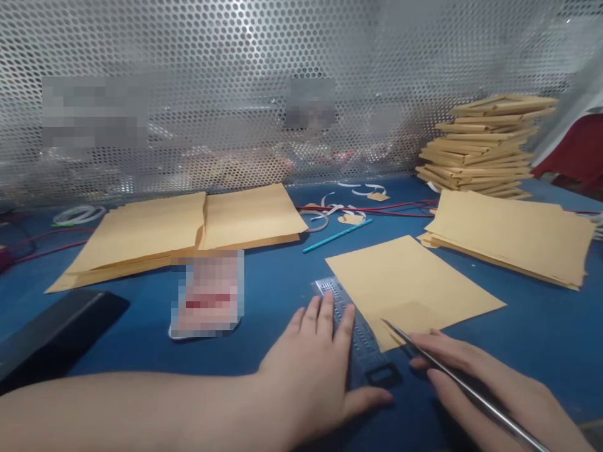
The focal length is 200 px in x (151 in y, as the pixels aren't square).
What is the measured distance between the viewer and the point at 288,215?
0.460 metres

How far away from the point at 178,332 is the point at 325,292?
7.51 inches

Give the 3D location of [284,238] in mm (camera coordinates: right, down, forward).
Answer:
(-31, 31, 383)

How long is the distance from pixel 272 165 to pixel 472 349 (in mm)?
652

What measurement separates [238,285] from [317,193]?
374mm

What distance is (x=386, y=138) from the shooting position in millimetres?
664

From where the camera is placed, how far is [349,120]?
916 millimetres

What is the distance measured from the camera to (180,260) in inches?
13.77

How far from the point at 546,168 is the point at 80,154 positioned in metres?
2.749

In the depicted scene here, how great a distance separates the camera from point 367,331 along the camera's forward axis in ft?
0.805

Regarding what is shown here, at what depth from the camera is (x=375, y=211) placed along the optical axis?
17.73 inches

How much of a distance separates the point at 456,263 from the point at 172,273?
1.528 feet

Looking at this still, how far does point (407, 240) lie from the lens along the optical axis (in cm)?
36.7

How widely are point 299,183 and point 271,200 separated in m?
0.145

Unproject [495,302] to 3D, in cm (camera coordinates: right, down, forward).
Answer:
(25.3, 13.3, 25.8)

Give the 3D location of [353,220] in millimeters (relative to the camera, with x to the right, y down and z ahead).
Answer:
(113, -16, 433)

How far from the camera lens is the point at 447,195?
1.413ft

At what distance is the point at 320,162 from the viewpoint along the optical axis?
642 mm
